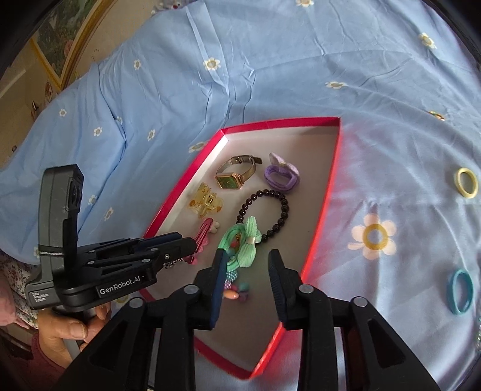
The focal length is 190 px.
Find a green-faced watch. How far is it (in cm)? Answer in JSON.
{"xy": [229, 180], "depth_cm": 23.3}
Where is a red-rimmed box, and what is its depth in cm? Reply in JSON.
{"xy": [244, 338], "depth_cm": 12.5}
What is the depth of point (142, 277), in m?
0.111
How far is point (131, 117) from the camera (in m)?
0.600
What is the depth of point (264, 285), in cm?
14.9
